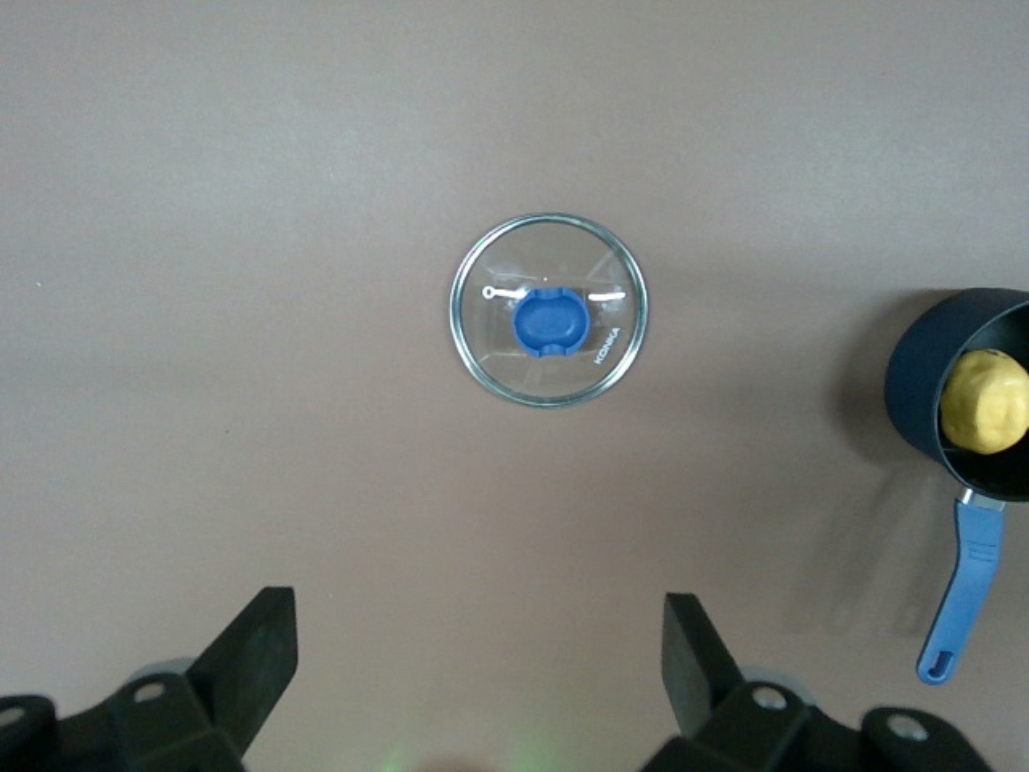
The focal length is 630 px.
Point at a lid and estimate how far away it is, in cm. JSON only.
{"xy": [549, 296], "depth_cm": 49.5}
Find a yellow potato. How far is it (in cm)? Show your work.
Pixel: (984, 402)
Edge pixels: (984, 349), (984, 454)
Size in pixels = 454 - 349 = 105 px
Real size ~ 8.8 cm
Depth = focal length * real size / size in pixels = 630 * 8.8 / 105 = 52.8 cm
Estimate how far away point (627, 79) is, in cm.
50.1
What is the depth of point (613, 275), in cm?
54.3
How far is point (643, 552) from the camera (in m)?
0.615
